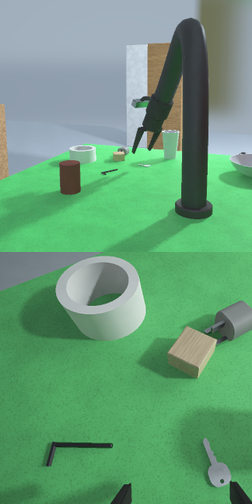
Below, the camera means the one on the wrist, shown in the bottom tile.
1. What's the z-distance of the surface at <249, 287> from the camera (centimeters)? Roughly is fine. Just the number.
27
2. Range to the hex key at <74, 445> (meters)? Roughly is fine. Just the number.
0.23
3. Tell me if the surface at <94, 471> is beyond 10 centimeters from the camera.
yep
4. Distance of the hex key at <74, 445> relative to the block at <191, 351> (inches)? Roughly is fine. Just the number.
6
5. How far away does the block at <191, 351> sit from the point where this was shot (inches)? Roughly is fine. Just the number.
8
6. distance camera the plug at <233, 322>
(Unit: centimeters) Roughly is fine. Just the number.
21
